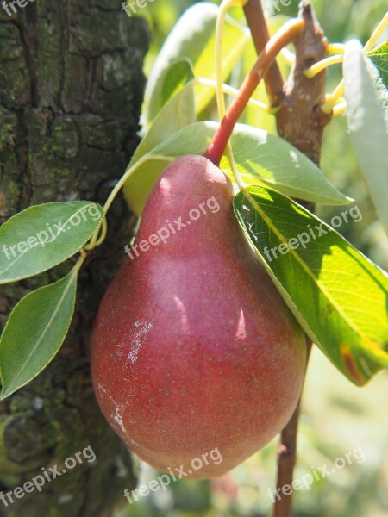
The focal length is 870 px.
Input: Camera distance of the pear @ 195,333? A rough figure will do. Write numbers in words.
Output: two hundred fifty-five millimetres
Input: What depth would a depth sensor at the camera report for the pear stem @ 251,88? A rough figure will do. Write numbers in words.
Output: two hundred sixty-eight millimetres
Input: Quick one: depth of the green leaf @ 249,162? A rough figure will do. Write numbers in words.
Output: two hundred eighty millimetres
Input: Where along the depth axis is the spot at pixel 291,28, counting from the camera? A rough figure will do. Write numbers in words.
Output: two hundred seventy-two millimetres
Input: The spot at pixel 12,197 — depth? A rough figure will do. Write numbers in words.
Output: two hundred ninety-three millimetres
